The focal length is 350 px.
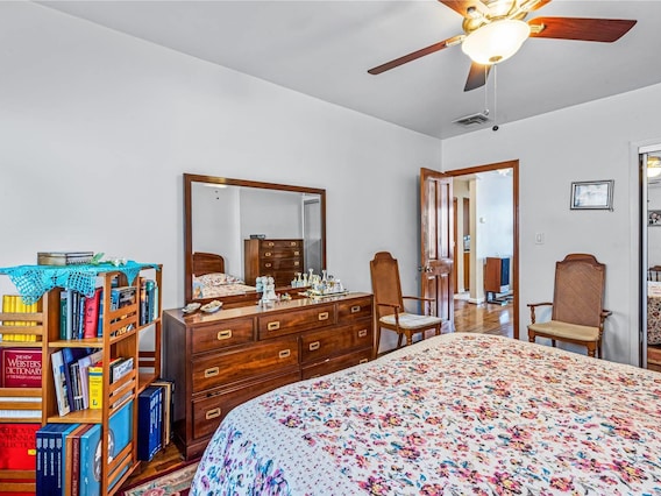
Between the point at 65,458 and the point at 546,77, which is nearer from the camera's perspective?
the point at 65,458

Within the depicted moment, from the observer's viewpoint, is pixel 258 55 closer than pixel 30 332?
No

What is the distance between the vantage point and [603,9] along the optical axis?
79.8 inches

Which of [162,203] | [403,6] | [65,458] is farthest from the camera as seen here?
[162,203]

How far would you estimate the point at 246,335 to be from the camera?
7.39ft

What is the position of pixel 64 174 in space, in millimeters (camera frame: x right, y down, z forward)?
(-1544, -429, 2059)

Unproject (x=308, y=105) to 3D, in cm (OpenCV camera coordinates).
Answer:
(-20, -129, 322)

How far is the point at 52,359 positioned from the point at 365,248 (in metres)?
2.70

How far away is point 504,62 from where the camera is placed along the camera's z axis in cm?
262

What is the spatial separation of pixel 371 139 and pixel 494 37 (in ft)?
7.40

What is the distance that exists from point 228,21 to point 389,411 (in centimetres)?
229

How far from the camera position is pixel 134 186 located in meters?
2.30

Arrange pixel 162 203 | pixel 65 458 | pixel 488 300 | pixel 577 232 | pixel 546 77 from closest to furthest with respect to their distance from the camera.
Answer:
pixel 65 458 < pixel 162 203 < pixel 546 77 < pixel 577 232 < pixel 488 300

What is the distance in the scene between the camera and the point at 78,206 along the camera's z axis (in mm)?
2101

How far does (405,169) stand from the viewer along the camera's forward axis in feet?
13.6

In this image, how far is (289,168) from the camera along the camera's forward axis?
10.2 ft

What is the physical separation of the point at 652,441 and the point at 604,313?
2.74 m

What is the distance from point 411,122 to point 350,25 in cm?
193

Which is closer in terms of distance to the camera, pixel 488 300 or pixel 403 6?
pixel 403 6

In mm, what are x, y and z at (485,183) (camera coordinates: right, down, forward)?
(3038, -1262, 6934)

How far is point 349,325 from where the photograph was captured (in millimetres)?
2840

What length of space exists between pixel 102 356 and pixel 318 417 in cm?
111

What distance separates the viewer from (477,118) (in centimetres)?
349
